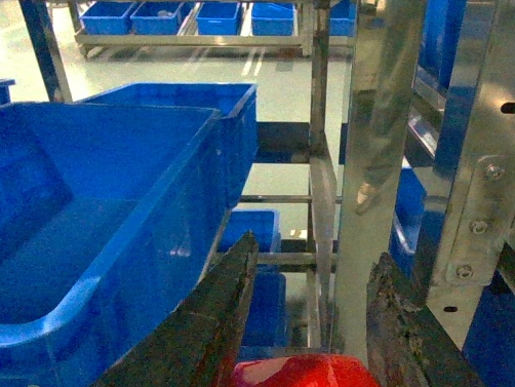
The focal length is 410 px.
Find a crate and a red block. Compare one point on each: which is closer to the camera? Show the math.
Crate: pixel (69, 214), depth: about 62.1 cm
Red block: pixel (304, 378), depth: about 7.8 cm
Comparison: 7.8 < 62.1
Closer to the camera: red block
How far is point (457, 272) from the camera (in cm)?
33.6
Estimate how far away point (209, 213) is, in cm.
55.3
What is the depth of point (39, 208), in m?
0.629
